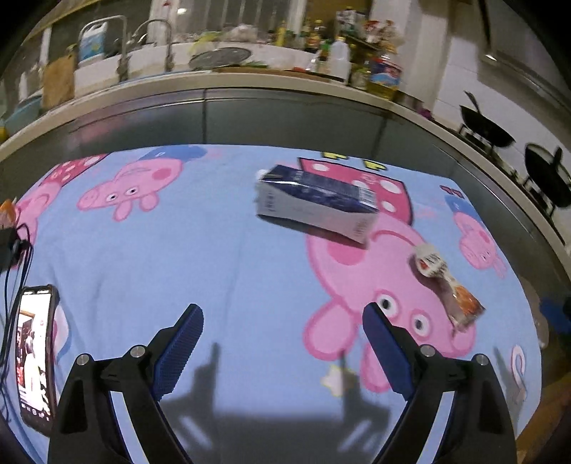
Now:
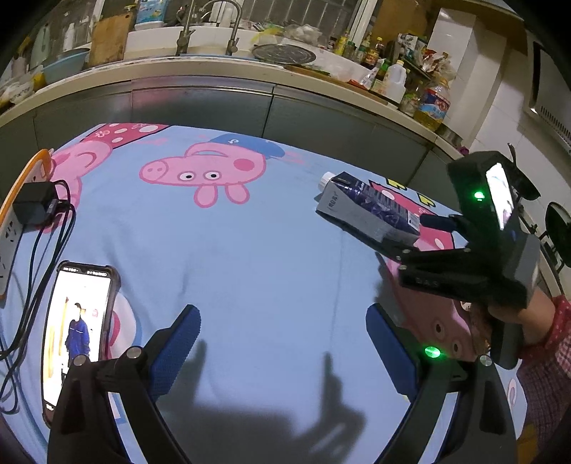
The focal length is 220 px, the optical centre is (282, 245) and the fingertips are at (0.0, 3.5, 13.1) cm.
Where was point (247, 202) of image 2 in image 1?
[156, 208]
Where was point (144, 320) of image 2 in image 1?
[72, 324]
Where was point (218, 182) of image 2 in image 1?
[135, 196]
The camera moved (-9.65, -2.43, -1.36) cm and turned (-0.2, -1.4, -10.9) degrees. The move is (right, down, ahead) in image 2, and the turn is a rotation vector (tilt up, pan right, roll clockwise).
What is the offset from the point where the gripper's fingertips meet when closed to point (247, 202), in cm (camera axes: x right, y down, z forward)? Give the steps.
Same point in image 1: (156, 208)
Lens distortion: too large to triangulate
Depth by eye ~ 25.4 cm
Right of the camera = (x - centre x) * depth / focal length = (247 - 282) * 25.4 / 220 = -4.0 cm
Down from the camera = (y - centre y) * depth / focal length = (202 - 245) * 25.4 / 220 = -5.0 cm
From the fingertips = (right, down, depth) - fingertips = (-4.0, -5.0, 25.4) - (0.0, 3.5, 13.1) = (-4.0, -8.5, 12.3) cm
Is that point where the fingertips would close? no
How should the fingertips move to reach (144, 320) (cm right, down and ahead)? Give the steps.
Same point in image 1: (72, 324)
Lens distortion: too large to triangulate
Depth by eye ~ 14.2 cm
Right of the camera ~ -10.9 cm
Down from the camera ~ 5.9 cm
From the fingertips = (right, down, depth) - fingertips = (-10.9, 5.9, 14.2) - (0.0, 3.5, 13.1) = (-10.9, 2.4, 1.1) cm
Is that point where the fingertips would close? no
